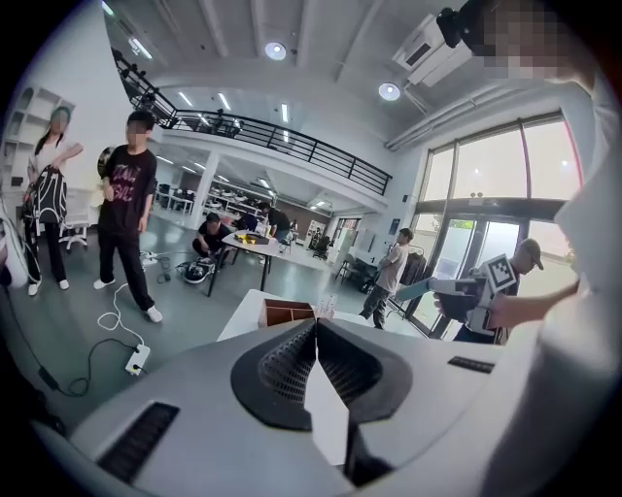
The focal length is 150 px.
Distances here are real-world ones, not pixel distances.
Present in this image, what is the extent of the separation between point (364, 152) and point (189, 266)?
5282mm

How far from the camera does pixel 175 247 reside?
2.260 meters

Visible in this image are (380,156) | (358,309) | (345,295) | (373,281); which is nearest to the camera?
(358,309)

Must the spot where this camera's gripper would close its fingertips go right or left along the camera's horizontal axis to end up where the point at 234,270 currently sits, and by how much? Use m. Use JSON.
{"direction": "left", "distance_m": 1.406}

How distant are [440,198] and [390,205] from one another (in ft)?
4.823

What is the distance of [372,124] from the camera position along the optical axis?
149.03 inches

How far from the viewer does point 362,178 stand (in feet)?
13.738

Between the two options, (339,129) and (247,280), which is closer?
(247,280)

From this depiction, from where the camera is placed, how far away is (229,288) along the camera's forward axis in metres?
1.884

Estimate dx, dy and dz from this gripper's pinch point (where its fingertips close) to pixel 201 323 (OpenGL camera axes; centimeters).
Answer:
(-110.2, -70.2, -104.3)

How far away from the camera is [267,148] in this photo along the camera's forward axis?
364.8cm

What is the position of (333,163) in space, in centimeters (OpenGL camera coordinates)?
(63.5, 251.2, -400.9)

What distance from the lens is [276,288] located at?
2424 millimetres

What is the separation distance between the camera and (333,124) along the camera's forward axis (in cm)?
383.2

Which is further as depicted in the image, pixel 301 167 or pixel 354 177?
pixel 354 177

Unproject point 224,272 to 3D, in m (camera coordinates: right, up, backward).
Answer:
(-1.475, -0.419, -2.250)

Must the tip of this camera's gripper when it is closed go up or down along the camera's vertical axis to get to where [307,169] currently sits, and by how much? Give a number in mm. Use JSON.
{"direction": "up", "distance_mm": 2155}

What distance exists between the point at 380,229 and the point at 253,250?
3815 millimetres

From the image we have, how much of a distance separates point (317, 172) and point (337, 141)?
1.460m

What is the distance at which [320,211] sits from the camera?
6.158 m

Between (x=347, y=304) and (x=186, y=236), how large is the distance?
159.32 inches

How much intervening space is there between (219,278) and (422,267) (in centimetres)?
370.2

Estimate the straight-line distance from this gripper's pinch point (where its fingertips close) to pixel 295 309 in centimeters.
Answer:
46.3

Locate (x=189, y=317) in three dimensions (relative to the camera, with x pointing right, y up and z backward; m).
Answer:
(-1.231, -0.704, -1.127)

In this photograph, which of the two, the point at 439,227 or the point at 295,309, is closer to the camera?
the point at 295,309

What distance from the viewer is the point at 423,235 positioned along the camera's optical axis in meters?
3.059

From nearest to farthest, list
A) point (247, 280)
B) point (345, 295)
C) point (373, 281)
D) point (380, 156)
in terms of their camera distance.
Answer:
point (247, 280)
point (345, 295)
point (373, 281)
point (380, 156)
